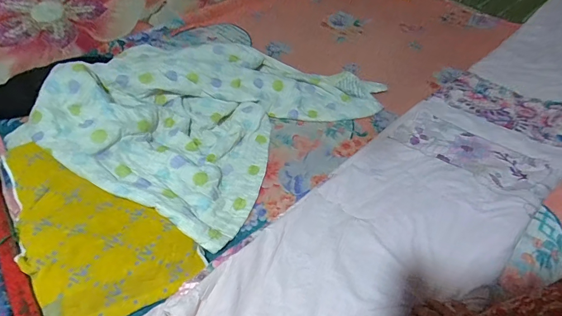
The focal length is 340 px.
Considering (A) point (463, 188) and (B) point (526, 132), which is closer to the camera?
(A) point (463, 188)

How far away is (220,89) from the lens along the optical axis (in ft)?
3.712

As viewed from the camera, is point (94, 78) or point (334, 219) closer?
point (334, 219)

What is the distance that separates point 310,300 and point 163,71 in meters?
0.823

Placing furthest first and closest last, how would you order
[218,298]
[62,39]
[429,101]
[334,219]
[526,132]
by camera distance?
[62,39]
[429,101]
[526,132]
[334,219]
[218,298]

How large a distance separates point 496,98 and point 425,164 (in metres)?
0.415

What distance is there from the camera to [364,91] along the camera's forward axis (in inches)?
45.74

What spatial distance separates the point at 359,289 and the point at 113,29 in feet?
4.422

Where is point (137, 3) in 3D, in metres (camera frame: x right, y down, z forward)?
(-0.591, -0.637, 1.397)

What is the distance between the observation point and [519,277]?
672 millimetres

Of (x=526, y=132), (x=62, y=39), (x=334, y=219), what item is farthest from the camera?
(x=62, y=39)

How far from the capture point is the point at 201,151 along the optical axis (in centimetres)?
100.6

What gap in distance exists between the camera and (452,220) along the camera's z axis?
2.396ft

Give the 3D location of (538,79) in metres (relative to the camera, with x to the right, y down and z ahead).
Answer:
(0.835, -0.254, 1.100)

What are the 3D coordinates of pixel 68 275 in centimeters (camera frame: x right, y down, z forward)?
(-38.3, 21.2, 61.2)

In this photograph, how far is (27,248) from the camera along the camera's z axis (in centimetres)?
65.1

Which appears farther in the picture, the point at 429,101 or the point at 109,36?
the point at 109,36

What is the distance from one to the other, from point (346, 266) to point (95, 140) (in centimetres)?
67.3

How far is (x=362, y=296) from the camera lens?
0.619 metres

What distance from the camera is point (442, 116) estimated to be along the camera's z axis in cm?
100.6

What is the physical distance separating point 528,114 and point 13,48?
1.704 meters

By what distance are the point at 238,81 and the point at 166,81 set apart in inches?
9.11

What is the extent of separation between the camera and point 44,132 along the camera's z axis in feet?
2.857
